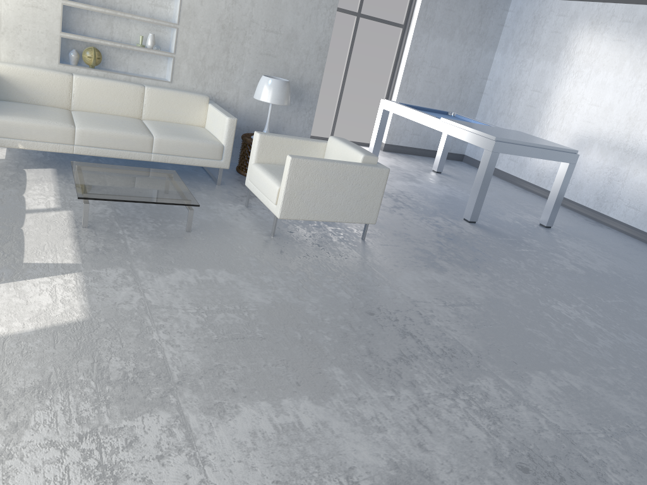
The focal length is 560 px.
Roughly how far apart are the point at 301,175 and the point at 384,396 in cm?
180

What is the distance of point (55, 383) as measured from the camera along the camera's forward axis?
204cm

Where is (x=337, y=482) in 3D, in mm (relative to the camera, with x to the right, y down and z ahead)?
(48, 808, 1882)

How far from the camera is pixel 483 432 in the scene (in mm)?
2322

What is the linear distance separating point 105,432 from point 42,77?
11.7 ft

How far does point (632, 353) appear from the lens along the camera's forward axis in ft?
11.2

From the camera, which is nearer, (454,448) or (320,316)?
(454,448)

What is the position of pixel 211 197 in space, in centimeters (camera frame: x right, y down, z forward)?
(-90, -36, 448)

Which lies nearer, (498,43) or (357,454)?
(357,454)

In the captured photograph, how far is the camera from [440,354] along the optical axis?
287cm

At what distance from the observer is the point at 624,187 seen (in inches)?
260

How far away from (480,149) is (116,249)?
678cm

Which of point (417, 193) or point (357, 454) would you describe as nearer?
point (357, 454)

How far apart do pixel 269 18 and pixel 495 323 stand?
3556 mm

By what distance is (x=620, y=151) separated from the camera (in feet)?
21.9

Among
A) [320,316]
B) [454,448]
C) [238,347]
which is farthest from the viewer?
[320,316]

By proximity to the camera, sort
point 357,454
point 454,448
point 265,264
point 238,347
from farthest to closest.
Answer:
point 265,264 > point 238,347 > point 454,448 > point 357,454

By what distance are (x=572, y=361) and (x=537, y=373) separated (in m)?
0.36

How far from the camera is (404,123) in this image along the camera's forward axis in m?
8.32

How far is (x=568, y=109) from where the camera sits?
733 cm

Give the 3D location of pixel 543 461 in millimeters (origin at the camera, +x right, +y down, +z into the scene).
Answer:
(875, 873, 2227)

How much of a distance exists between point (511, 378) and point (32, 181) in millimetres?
3374

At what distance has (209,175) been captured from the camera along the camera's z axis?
5034 mm
